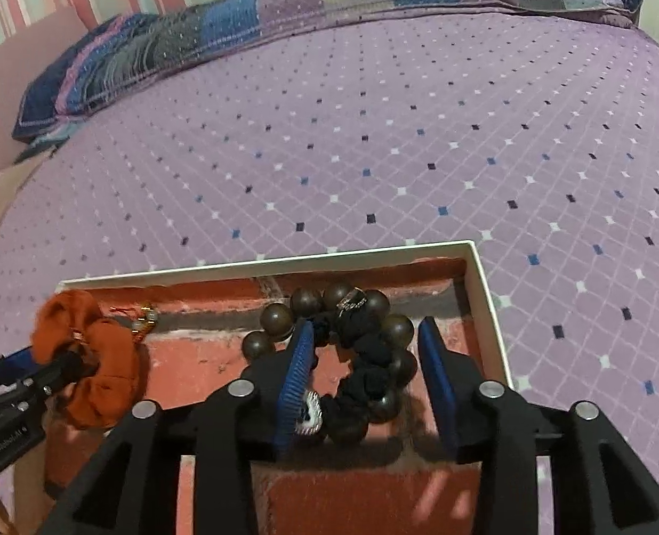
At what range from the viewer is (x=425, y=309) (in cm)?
18.2

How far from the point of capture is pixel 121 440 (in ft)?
0.197

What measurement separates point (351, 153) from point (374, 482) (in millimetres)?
255

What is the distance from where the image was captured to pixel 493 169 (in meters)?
0.235

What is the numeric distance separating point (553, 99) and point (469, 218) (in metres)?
0.235

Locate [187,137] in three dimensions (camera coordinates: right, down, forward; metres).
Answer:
(-0.198, -0.172, 0.395)

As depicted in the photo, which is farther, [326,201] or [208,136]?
[208,136]

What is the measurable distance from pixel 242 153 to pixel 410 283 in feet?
0.767

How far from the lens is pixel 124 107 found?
2.177ft

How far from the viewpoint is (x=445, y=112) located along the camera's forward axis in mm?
296

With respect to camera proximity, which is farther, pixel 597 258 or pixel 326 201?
pixel 326 201

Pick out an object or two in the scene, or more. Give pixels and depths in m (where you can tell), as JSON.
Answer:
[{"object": "brown bead bracelet", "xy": [397, 328]}, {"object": "black scrunchie", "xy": [368, 376], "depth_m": 0.138}]

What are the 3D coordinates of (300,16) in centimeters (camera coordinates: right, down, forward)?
(-8.5, -58.9, 61.5)

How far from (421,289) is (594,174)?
0.635 ft

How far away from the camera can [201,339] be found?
20.3 centimetres

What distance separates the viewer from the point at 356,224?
0.235m

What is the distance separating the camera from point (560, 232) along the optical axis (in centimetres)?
18.6

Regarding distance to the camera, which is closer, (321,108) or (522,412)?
(522,412)
